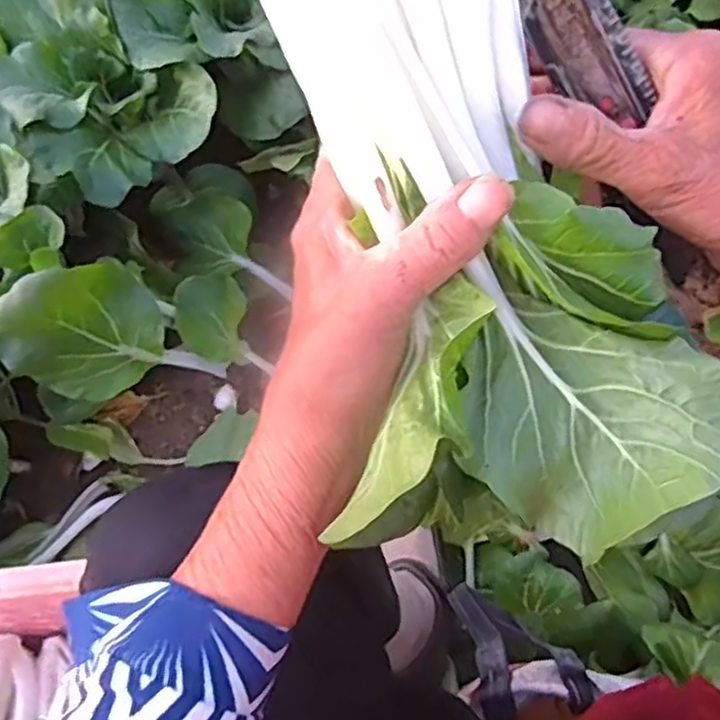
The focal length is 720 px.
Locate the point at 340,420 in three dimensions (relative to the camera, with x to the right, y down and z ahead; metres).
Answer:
(-0.007, 0.021, 0.256)

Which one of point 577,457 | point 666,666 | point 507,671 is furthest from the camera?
point 666,666

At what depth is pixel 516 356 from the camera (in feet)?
0.81

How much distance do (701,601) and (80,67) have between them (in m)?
0.80

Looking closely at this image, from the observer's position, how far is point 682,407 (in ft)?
0.74

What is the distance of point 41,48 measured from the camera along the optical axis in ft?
2.38

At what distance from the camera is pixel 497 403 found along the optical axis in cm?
24.2

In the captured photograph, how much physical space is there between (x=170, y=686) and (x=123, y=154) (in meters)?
0.58

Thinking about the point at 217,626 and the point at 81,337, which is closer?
the point at 217,626

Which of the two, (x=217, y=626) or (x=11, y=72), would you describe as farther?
(x=11, y=72)

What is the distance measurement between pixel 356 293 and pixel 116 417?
61.0 centimetres

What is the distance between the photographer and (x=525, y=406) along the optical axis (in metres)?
0.24

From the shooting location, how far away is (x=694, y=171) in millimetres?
245

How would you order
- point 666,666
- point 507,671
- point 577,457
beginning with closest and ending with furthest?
1. point 577,457
2. point 507,671
3. point 666,666

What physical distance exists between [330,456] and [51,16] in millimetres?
667

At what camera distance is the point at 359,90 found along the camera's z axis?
233mm

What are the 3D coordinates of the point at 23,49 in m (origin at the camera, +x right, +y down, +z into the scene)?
(-0.329, -0.305, 0.706)

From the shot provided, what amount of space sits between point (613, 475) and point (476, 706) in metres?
0.30

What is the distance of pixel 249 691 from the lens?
0.26m

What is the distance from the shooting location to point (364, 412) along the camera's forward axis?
0.842 ft

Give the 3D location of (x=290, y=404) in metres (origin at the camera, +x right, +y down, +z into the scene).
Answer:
(-0.025, 0.016, 0.256)

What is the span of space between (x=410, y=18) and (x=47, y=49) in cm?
60.8

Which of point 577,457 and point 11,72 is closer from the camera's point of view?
point 577,457
